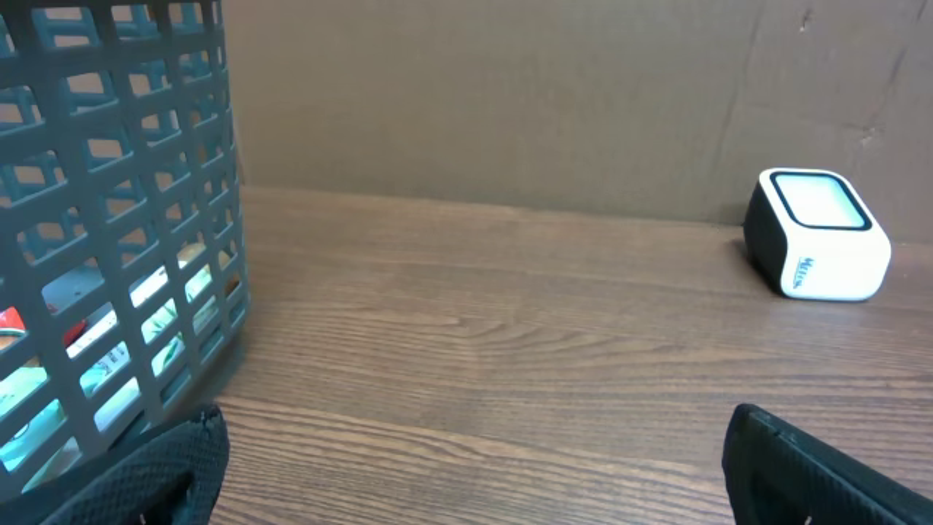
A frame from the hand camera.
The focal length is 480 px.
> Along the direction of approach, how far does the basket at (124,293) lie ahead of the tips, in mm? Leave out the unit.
114
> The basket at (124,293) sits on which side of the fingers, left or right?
left
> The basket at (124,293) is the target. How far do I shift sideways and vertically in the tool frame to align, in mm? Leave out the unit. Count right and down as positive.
[-155, 34]
